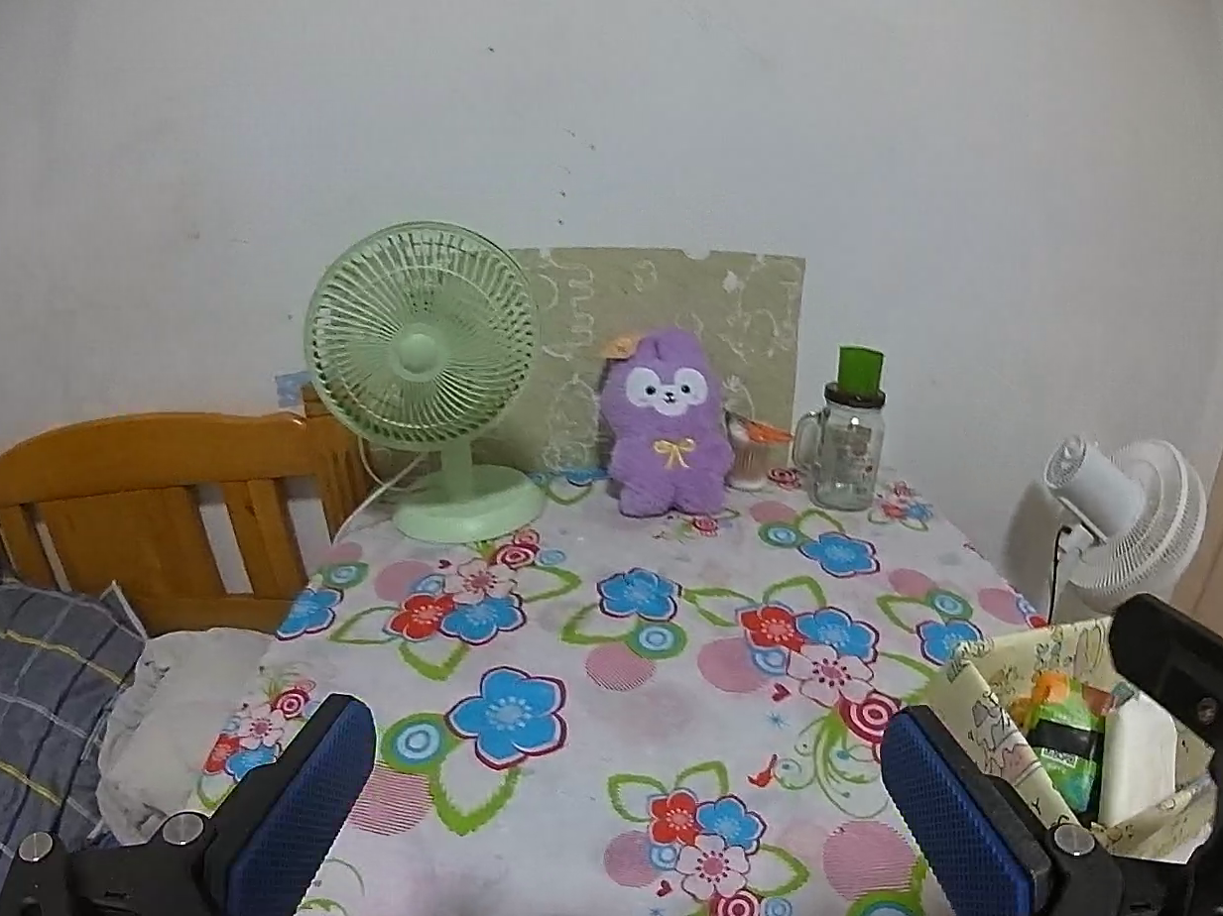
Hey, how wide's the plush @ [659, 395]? 12.7 cm.
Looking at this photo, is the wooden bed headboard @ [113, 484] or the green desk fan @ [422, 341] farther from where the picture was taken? The wooden bed headboard.
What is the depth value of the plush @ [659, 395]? 66.4 cm.
